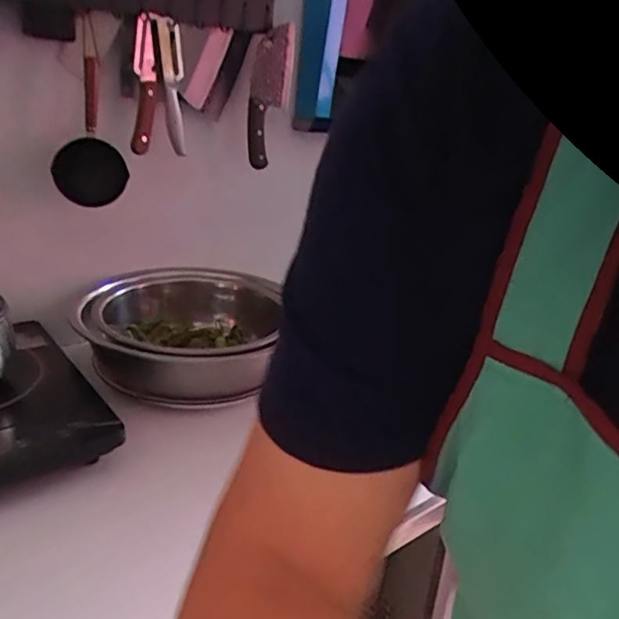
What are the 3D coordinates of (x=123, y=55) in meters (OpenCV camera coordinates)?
(-0.280, -0.382, 0.888)

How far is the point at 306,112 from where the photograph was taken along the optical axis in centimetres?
107.4

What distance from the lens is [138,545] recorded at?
77.3 centimetres

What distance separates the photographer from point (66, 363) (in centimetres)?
83.4

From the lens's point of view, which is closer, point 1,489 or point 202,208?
point 1,489

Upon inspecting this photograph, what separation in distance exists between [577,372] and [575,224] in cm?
4.6

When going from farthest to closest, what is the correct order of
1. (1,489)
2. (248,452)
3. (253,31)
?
(253,31)
(1,489)
(248,452)

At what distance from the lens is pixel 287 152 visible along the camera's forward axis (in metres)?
1.075

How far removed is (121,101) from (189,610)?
2.630 feet

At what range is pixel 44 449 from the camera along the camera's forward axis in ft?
2.114

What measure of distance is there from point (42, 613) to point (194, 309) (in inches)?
19.15

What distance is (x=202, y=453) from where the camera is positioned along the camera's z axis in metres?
0.819

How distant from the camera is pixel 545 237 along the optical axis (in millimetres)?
183

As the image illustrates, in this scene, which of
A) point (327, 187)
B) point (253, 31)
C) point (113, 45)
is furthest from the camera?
point (253, 31)

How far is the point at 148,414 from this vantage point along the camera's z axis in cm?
81.1

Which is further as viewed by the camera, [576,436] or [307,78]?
[307,78]

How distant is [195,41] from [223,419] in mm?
572

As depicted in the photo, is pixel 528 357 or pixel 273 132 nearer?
pixel 528 357

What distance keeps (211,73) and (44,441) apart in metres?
0.622

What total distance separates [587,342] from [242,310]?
80.1cm

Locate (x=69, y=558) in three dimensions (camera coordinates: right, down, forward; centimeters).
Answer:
(-29.0, 30.1, 71.5)

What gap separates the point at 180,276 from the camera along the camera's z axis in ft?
3.381

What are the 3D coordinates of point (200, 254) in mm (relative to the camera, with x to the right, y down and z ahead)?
(-199, -100, 1076)
